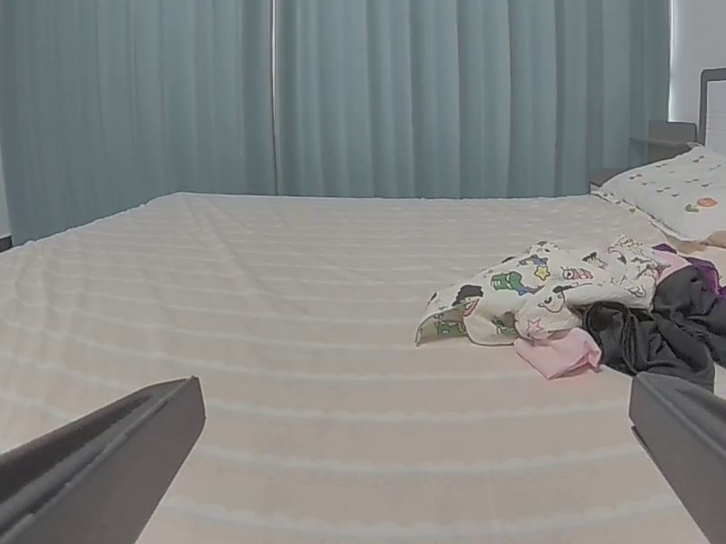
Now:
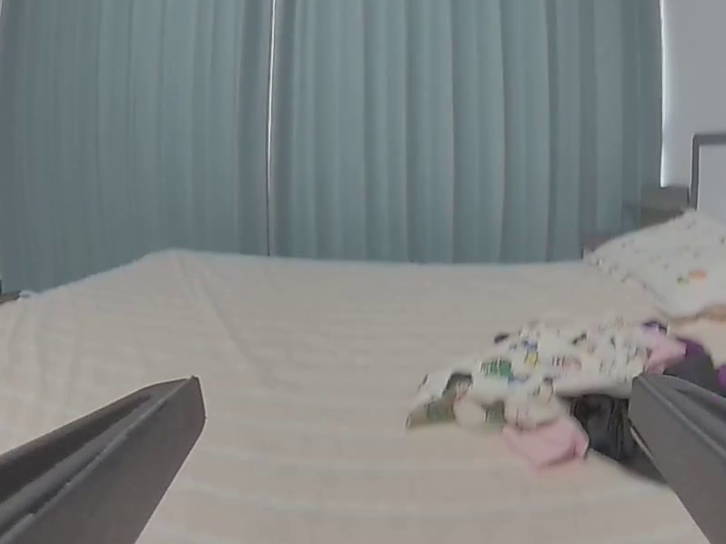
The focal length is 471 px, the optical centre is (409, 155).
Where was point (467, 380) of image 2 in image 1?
[477, 293]
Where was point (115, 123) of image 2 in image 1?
[118, 73]
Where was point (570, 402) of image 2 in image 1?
[582, 312]
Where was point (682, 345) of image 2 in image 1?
[692, 263]
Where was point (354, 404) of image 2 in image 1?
[363, 322]
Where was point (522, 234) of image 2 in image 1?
[529, 167]
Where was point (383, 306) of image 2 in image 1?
[391, 236]
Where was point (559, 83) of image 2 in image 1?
[564, 19]
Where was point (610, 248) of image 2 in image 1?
[618, 182]
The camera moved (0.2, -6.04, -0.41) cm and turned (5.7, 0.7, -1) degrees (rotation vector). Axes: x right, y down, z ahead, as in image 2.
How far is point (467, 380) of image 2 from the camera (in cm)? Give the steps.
In image 1: (477, 293)
Lens distortion: too large to triangulate
Estimated depth ≈ 62.3 cm
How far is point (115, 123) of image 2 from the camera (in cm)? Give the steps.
In image 1: (118, 73)
Lens distortion: too large to triangulate
Estimated depth ≈ 199.8 cm
